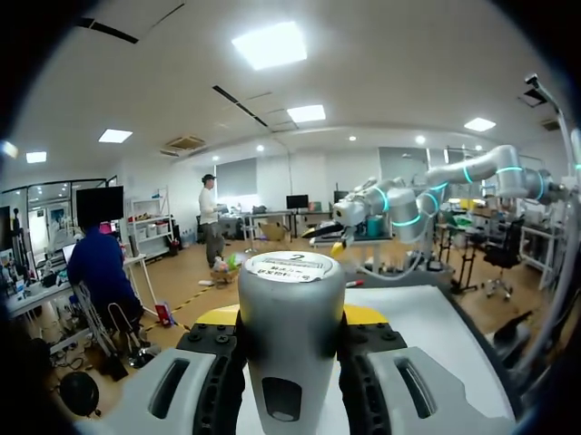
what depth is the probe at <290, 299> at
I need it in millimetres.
67 mm

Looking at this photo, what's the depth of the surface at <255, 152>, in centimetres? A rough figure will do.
489 cm

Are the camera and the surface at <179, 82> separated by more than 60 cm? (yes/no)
yes

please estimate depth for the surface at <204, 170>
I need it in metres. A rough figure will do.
5.34 m

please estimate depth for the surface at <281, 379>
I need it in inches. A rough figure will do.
3 in

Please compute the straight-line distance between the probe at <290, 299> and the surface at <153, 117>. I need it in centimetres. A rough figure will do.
337 cm

